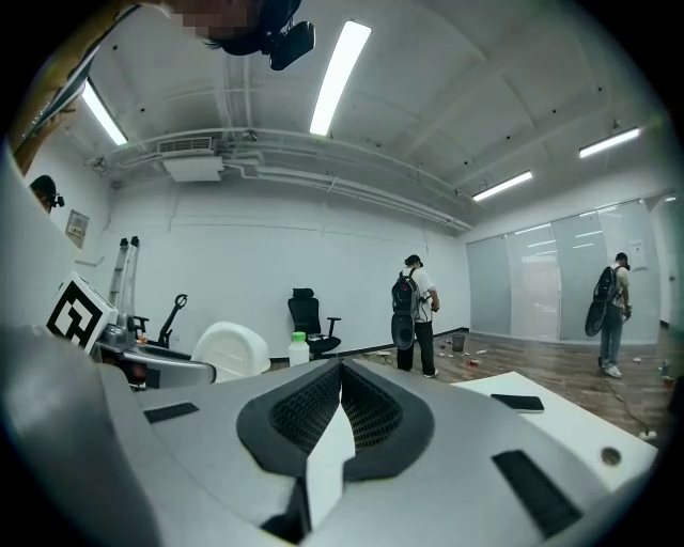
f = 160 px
(1) What depth would a depth sensor at the camera report for the dish at (230,346) in centimetres?
Solution: Roughly 16 cm
(2) At what distance from the camera does the spot at (412,163) appear in centimetres?
Solution: Roughly 291 cm
(3) Along the viewing direction, how far away is the spot at (265,194) in centimetres?
Solution: Roughly 235 cm
(4) Can you tell how far the spot at (288,359) is from the camera in centimetres?
Solution: Roughly 229 cm
(5) What is the distance between the camera and the spot at (385,313) in centimetres?
Solution: Roughly 296 cm
